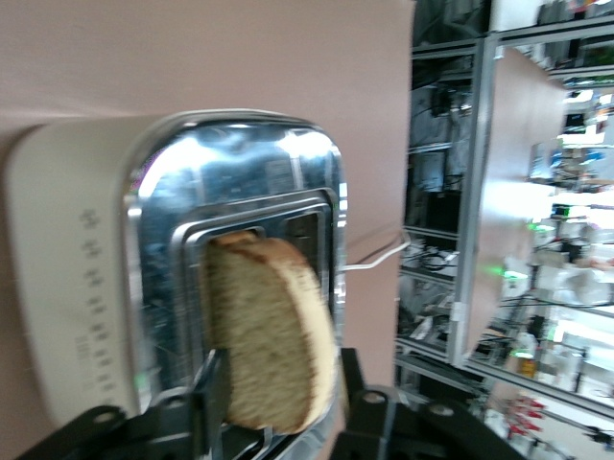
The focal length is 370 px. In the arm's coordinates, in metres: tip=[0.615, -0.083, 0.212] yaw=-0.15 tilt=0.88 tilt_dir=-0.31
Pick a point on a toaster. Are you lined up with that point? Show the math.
Toaster: pixel (68, 287)
Spot straight below the gripper: (242, 345)
Gap right in the picture ≈ -0.046 m
Gap up in the picture ≈ 0.025 m
Picture right, in the arm's axes = (cos(yaw), sin(yaw)) = (cos(-0.15), sin(-0.15)) = (0.989, -0.149)
Picture up, in the arm's axes = (-sin(yaw), cos(yaw)) = (0.149, 0.989)
Move = gap right × picture right + gap up × picture up = -0.046 × (0.989, -0.149) + 0.025 × (0.149, 0.989) = (-0.042, 0.032) m
Goal = tip + move = (0.615, -0.083) + (-0.042, 0.032) = (0.573, -0.051) m
Distance to move = √((-0.042)² + 0.032²) = 0.053 m
Lined up (within 0.02 m)? 0.053 ≥ 0.02, so no
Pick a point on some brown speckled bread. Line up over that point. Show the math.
Brown speckled bread: pixel (270, 327)
Spot straight below the gripper: (242, 345)
Gap right in the picture ≈ 0.006 m
Gap up in the picture ≈ 0.012 m
Picture right, in the arm's axes = (cos(yaw), sin(yaw)) = (cos(-0.15), sin(-0.15)) = (0.989, -0.149)
Picture up, in the arm's axes = (-sin(yaw), cos(yaw)) = (0.149, 0.989)
Move = gap right × picture right + gap up × picture up = 0.006 × (0.989, -0.149) + 0.012 × (0.149, 0.989) = (0.008, 0.011) m
Goal = tip + move = (0.615, -0.083) + (0.008, 0.011) = (0.623, -0.072) m
Distance to move = √(0.008² + 0.011²) = 0.014 m
Lined up to begin with (within 0.02 m)? 0.014 < 0.02, so yes
